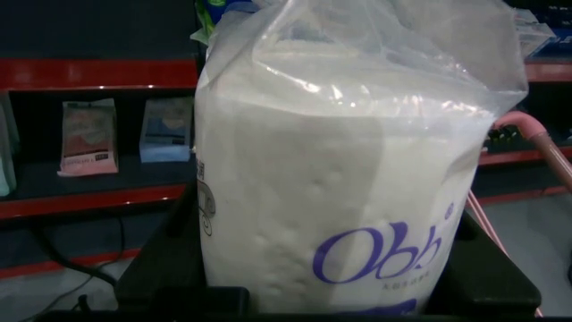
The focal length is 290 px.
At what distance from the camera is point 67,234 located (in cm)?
97.8

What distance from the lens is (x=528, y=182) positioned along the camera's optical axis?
1.455m

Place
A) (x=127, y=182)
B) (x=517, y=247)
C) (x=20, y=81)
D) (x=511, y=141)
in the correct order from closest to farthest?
(x=20, y=81) → (x=127, y=182) → (x=511, y=141) → (x=517, y=247)

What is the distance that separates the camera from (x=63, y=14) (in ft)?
1.303

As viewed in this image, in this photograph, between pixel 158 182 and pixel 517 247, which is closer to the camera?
pixel 158 182

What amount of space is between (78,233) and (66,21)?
827mm

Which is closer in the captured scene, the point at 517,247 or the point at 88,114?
the point at 88,114

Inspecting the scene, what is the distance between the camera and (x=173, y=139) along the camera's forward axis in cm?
74.8

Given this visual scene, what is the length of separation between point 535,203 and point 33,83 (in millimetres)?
2062

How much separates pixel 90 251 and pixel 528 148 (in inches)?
60.98

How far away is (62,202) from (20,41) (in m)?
0.446

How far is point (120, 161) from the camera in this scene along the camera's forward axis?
732 mm

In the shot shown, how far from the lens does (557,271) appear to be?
142.8 cm

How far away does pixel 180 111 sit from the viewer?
79.1cm

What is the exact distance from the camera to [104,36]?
393mm

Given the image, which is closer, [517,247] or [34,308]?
[34,308]

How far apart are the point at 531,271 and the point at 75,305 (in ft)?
6.268

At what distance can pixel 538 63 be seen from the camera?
599 mm

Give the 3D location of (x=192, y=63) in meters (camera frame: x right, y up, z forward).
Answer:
(-0.126, 0.141, 0.409)

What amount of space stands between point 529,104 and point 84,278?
1.744 m

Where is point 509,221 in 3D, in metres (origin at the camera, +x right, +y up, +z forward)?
(1.157, -0.291, 1.494)

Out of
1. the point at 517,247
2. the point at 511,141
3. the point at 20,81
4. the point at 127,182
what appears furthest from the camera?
the point at 517,247

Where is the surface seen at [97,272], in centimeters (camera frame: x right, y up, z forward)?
(-62.8, -36.7, 100.3)
